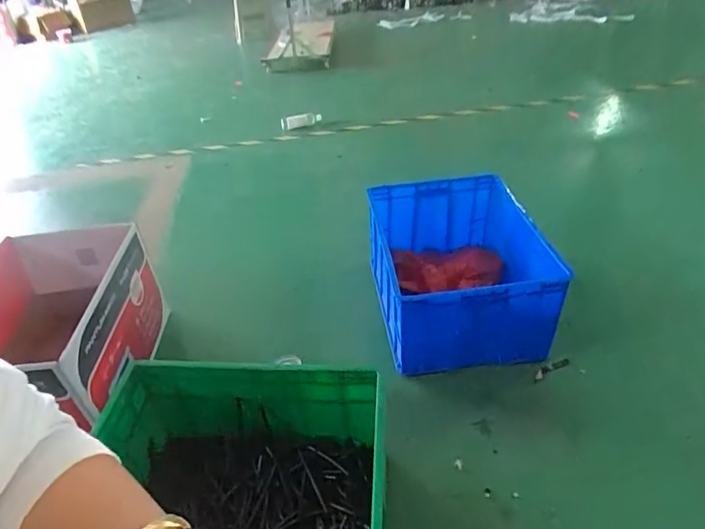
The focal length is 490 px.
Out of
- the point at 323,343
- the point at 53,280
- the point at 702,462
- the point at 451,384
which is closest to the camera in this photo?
the point at 702,462

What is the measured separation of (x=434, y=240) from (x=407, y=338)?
17.36 inches

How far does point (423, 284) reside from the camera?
5.650 ft

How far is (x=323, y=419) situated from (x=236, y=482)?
220 millimetres

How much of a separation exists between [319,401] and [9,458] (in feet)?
2.609

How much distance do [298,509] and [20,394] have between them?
81.9 centimetres

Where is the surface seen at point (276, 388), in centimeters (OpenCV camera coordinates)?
(-16.1, 26.3, 103.0)

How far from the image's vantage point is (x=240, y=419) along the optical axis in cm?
108.4

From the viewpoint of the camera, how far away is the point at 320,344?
2.418 metres

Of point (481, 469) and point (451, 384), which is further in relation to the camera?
point (451, 384)

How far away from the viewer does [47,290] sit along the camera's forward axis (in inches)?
60.60

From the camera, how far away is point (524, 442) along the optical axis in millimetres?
1121

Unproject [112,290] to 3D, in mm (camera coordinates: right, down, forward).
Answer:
(-653, 70, 1289)

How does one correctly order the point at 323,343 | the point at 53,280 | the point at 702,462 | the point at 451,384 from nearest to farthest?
the point at 702,462 < the point at 451,384 < the point at 53,280 < the point at 323,343

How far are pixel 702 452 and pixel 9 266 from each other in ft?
6.171

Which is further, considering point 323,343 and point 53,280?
point 323,343

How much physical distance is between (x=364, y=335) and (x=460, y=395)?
1062 millimetres

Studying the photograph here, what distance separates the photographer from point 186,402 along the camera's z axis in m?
1.074

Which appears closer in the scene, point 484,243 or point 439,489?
point 439,489

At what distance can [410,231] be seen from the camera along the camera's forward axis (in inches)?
64.50

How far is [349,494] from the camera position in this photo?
3.368ft

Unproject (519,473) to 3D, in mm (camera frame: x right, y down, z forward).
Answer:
(355, 444, 1070)

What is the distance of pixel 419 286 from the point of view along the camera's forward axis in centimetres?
172.5
